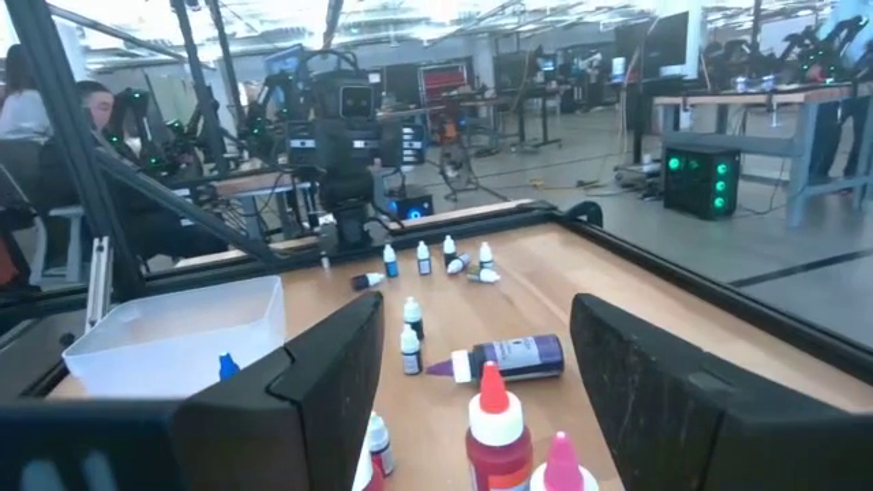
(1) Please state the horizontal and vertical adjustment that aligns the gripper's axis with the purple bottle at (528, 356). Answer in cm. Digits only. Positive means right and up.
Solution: (+6.9, -16.9)
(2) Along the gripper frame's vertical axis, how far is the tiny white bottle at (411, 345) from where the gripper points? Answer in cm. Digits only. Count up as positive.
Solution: -18.0
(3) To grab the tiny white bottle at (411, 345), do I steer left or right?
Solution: left
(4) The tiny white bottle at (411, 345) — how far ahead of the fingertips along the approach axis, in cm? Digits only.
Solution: 25.7
